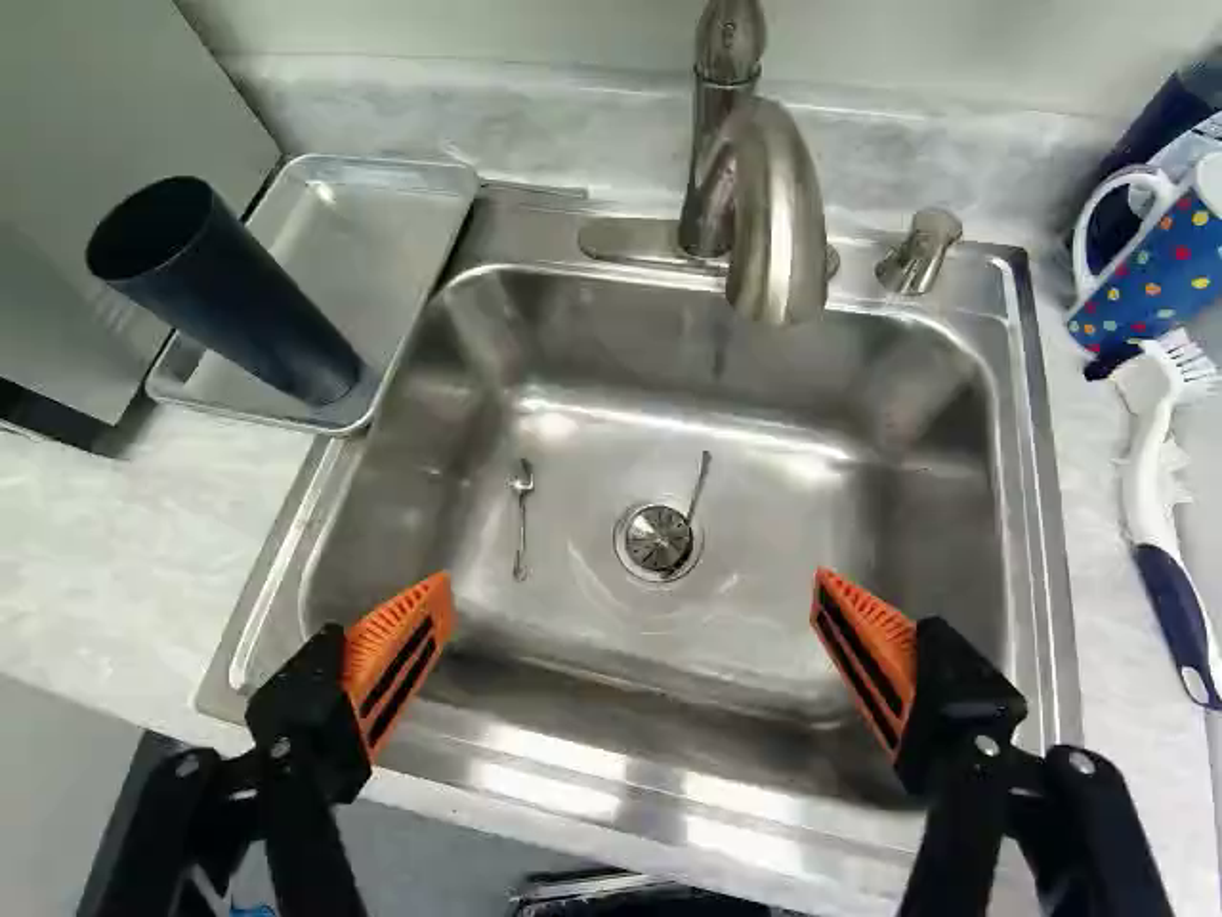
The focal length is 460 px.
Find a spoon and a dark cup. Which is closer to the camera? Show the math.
Spoon: at (522, 484), depth ≈ 59.3 cm
Dark cup: at (239, 295), depth ≈ 29.8 cm
Comparison: 29.8 < 59.3
Closer to the camera: dark cup
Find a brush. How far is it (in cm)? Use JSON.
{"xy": [1156, 497], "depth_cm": 33.1}
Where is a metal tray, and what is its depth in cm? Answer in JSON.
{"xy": [415, 201], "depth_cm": 50.4}
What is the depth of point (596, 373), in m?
0.587
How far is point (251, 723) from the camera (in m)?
0.102
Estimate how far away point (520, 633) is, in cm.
54.5
